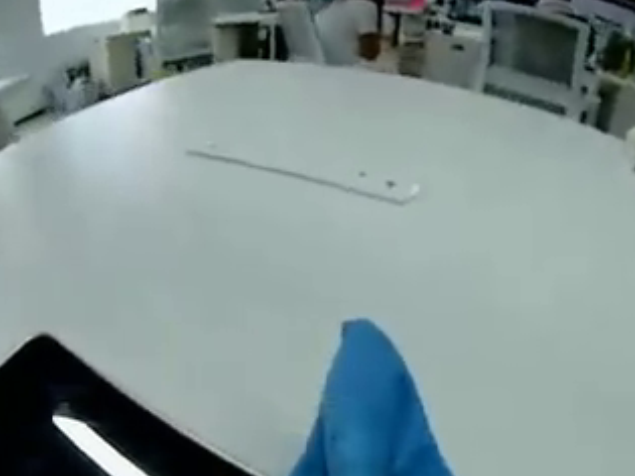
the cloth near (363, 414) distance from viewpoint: 4.4 in
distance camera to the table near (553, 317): 10.9 in
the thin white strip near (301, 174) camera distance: 18.3 in
